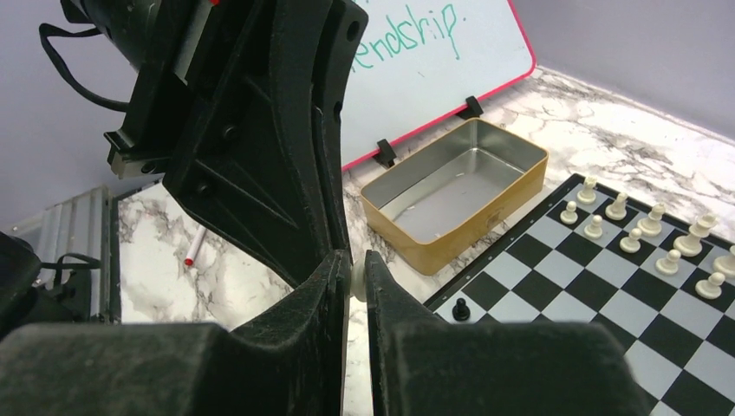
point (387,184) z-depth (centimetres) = 45.2
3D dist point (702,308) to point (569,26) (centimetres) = 45.4
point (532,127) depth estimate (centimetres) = 52.4
